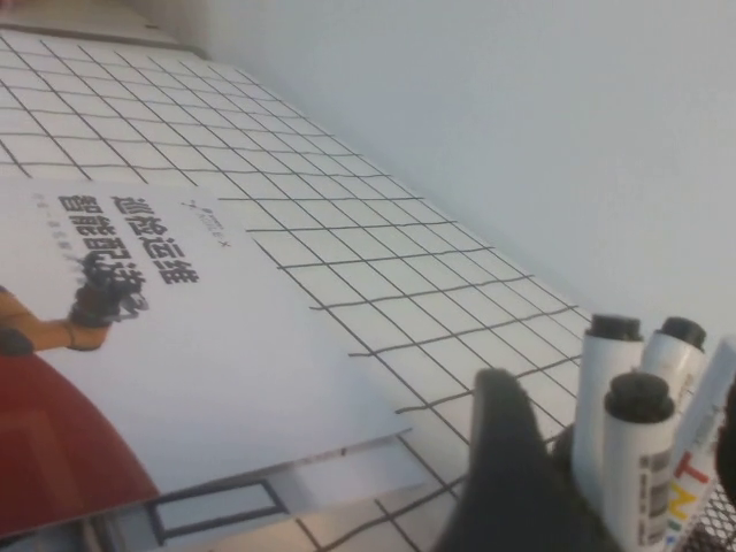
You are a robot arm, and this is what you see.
[request] The spot at (462, 276) and the spot at (190, 455): which one is nearer to the camera?
[reply] spot at (190, 455)
[request] Which one is closer to the lens, the spot at (319, 270) or the spot at (432, 392), in this image?
[reply] spot at (432, 392)
[request] How far is the spot at (577, 58) from where the picture was taken? I need it in inches.
[reply] 23
[request] Give me the range from the camera to the spot at (326, 347). I need it in inches.
[reply] 13
[request] Depth of the spot at (510, 220) from the viewer? I need it in inches.
[reply] 25
[request] Measure the straight-line distance from the spot at (462, 276) to the spot at (577, 58). I need it in inches.
[reply] 8
